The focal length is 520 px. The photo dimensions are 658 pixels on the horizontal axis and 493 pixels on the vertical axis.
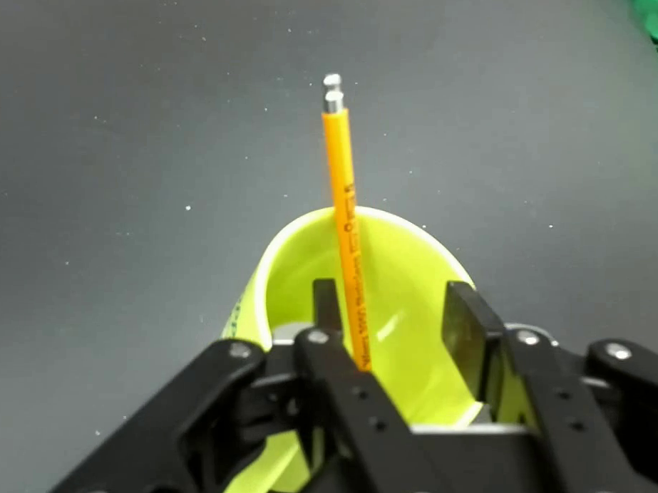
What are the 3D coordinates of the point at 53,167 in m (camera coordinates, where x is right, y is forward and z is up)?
(-0.141, 0.261, 0.041)

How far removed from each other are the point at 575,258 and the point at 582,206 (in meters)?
0.061

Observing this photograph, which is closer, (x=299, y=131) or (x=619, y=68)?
(x=299, y=131)

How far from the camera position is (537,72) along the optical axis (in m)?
0.518

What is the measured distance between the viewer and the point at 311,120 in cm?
35.6

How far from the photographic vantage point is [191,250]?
0.267m

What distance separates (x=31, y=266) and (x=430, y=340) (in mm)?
178

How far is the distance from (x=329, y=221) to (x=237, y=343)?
0.078m

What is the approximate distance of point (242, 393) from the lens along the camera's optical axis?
11.0 cm

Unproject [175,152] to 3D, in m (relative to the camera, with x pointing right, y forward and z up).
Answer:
(-0.088, 0.297, 0.054)

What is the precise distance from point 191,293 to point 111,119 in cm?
11.6

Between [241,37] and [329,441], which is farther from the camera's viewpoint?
[241,37]

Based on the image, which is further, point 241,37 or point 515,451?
point 241,37

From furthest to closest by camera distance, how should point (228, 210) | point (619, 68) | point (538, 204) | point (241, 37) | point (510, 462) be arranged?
point (619, 68) → point (538, 204) → point (241, 37) → point (228, 210) → point (510, 462)

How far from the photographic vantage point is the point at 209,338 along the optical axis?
0.246 m

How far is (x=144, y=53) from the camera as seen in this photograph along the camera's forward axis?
0.329 m

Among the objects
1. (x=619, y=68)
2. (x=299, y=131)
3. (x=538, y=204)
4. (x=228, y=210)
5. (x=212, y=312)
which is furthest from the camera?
(x=619, y=68)

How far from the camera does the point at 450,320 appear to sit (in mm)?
167

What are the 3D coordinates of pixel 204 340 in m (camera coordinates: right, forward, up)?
(-0.059, 0.244, -0.044)

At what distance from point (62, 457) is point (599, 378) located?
0.618ft

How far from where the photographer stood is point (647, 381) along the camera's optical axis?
11.2cm

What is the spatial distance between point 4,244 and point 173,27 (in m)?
0.196

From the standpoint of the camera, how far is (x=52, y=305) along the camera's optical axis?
225 mm
